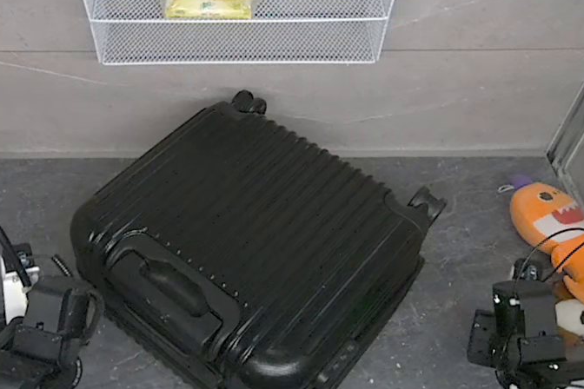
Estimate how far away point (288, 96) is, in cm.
118.6
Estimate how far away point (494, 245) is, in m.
1.103
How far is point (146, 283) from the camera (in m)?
0.817
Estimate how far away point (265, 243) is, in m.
0.810
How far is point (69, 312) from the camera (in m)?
0.647
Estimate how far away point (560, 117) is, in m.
1.202
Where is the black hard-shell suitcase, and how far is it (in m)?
(242, 255), 0.808 m
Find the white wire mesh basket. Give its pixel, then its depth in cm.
(180, 6), 88.1 cm
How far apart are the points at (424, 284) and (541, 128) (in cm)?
44.2
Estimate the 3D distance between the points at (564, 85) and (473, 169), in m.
0.213
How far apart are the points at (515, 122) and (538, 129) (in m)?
0.058
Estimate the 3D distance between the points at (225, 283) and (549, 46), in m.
0.734
